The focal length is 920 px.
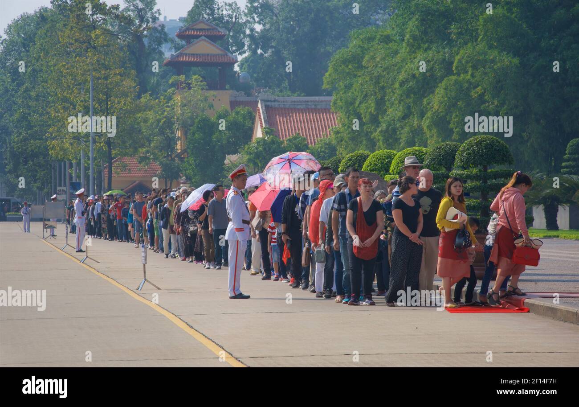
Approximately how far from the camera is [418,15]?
4406 centimetres

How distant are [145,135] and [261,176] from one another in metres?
45.8

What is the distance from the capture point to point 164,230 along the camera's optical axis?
2700 centimetres

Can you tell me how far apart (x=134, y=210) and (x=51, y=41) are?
4631cm

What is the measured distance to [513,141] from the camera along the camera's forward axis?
136 ft

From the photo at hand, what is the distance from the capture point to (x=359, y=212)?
43.6ft

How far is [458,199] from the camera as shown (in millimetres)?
12758

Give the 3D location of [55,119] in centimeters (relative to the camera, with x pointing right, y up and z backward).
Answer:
(-1598, 575, -6312)

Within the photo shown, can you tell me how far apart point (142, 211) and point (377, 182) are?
14.7 m

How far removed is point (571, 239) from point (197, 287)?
64.1ft

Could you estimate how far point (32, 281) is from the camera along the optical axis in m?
18.3

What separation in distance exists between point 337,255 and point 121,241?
25.2 metres

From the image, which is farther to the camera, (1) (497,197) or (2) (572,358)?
(1) (497,197)

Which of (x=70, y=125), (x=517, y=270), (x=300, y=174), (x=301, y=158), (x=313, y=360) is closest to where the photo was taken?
(x=313, y=360)

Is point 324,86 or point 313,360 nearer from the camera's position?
point 313,360

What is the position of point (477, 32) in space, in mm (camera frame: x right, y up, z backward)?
(8533, 7754, -42031)

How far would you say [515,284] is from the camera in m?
13.3

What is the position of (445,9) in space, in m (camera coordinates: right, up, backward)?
(7.41, 9.22, -43.91)

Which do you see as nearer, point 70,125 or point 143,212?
point 143,212

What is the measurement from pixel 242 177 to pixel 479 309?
14.3 feet

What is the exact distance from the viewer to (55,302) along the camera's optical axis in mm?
14195

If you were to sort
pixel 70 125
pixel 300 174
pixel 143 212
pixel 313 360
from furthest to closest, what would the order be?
pixel 70 125, pixel 143 212, pixel 300 174, pixel 313 360

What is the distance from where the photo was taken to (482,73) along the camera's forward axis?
130ft
